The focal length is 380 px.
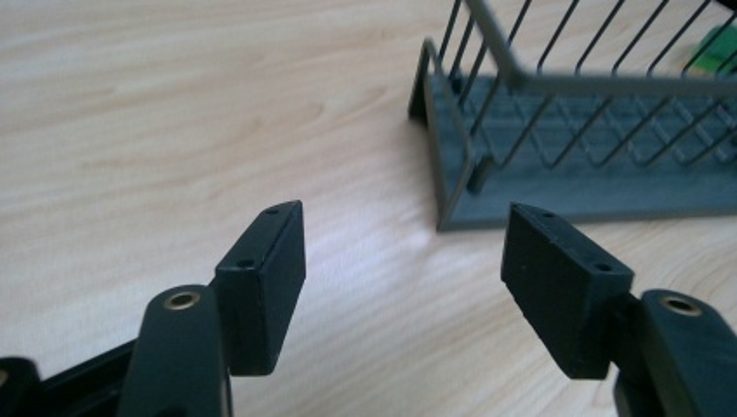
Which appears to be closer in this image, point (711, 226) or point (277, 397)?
point (277, 397)

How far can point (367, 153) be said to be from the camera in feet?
0.768

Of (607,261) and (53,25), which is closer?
(607,261)

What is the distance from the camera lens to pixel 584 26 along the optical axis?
0.360 metres

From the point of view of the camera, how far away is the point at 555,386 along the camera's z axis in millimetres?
170

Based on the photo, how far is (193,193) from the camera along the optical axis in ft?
0.662

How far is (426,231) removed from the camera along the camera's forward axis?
207 mm

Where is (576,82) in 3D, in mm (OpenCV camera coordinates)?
(76, -46, 137)

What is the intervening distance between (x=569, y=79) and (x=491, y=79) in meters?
0.125

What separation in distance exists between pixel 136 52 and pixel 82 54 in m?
0.032

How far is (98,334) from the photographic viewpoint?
0.158 metres

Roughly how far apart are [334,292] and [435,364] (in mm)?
56

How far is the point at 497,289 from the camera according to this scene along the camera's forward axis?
194mm

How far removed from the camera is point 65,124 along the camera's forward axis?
0.708 ft

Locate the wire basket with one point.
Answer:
(557, 148)

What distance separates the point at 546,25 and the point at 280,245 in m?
0.376

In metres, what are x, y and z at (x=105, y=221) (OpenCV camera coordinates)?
(-0.131, 0.006, 0.186)
